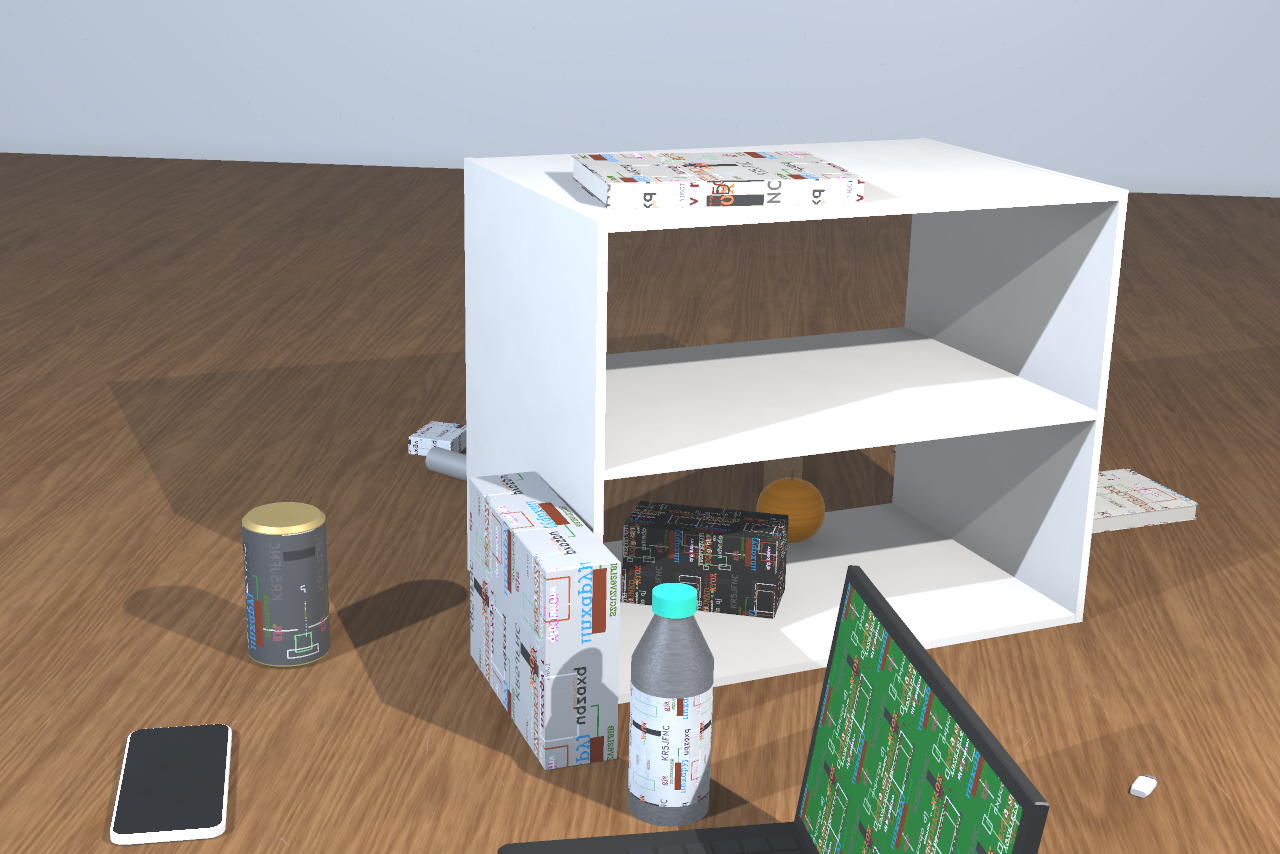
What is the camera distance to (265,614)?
1378 mm

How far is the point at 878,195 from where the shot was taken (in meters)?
1.357

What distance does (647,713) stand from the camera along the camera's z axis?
1155 mm

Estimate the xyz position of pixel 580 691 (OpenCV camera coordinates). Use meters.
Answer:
(-0.042, 0.189, 1.236)

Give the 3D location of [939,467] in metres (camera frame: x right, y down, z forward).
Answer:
(0.293, 0.040, 1.691)

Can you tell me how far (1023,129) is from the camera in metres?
3.677

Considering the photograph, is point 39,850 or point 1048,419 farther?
point 1048,419

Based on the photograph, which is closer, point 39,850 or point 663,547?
point 39,850

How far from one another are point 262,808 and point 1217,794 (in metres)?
0.672

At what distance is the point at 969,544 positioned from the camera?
1656 millimetres

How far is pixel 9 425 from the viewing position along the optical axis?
198.6 cm

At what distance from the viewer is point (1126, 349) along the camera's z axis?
7.962ft

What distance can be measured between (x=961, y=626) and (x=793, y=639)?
15.1 centimetres

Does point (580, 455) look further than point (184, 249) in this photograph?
No

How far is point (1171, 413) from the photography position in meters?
2.133

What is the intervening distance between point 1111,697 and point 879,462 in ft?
1.925

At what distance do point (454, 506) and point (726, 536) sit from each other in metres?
0.388
